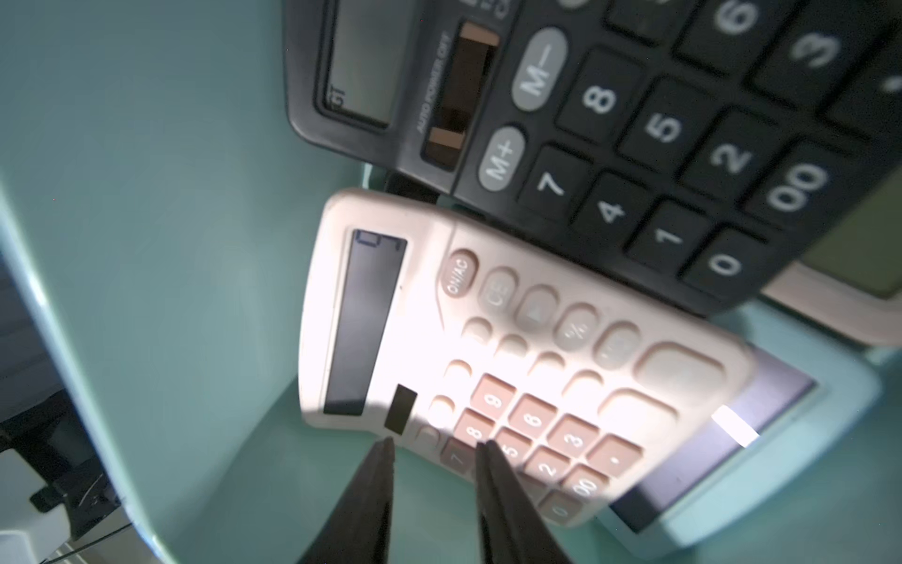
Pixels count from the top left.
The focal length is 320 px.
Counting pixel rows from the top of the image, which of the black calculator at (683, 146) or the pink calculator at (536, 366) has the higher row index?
the pink calculator
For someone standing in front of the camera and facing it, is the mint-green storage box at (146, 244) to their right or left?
right
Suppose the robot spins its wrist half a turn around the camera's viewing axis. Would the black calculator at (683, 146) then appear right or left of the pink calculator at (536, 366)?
left
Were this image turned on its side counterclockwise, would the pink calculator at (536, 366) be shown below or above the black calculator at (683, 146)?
below
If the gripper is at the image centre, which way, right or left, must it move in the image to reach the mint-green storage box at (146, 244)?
left
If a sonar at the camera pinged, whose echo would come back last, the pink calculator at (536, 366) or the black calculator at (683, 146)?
the pink calculator
